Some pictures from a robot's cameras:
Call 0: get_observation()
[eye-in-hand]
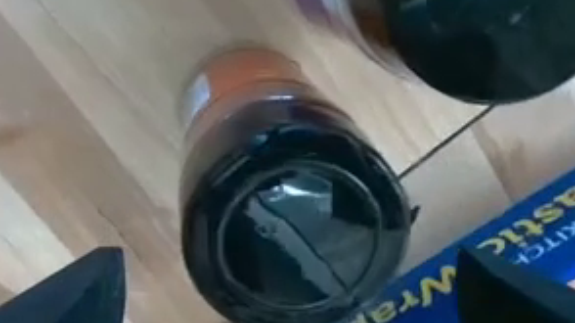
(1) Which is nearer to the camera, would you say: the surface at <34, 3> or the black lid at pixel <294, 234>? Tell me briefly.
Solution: Going with the black lid at pixel <294, 234>.
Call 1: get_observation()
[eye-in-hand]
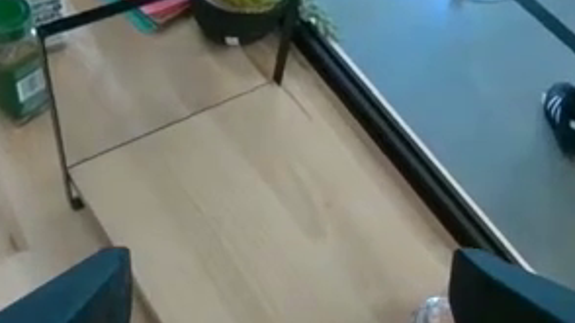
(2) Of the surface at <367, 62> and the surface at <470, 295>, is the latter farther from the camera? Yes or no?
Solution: no
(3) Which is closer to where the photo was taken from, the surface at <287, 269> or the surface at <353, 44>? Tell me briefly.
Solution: The surface at <287, 269> is closer to the camera.
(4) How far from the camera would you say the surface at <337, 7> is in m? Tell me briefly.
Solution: I'd estimate 2.020 meters.
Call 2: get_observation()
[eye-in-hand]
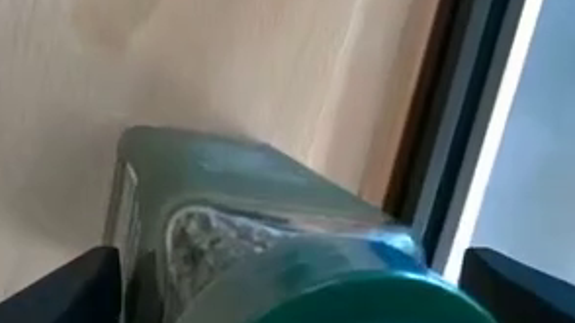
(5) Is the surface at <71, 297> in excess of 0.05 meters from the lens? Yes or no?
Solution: yes
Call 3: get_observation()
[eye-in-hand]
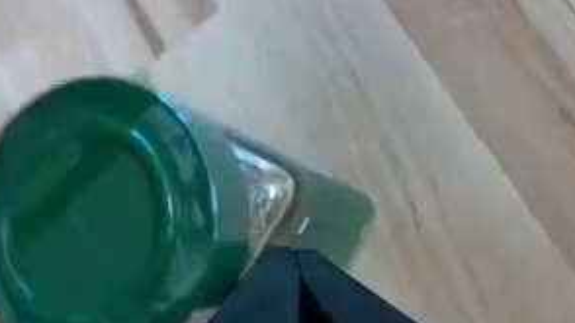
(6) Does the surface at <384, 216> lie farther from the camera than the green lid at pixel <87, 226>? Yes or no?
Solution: yes
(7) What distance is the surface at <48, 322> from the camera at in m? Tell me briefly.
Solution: 0.087 meters from the camera.
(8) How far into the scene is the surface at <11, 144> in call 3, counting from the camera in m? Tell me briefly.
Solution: About 0.094 meters from the camera.
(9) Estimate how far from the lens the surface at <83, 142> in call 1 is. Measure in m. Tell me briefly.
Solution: Roughly 0.537 meters from the viewpoint.
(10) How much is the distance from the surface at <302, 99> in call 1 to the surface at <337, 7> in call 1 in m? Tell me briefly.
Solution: It comes to 1.474 meters.
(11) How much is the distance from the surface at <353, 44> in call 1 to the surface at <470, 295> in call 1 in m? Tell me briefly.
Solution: approx 1.867 meters
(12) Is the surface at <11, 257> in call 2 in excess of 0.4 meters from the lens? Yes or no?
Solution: no
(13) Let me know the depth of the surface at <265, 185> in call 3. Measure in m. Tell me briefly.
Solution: It's 0.112 meters away.
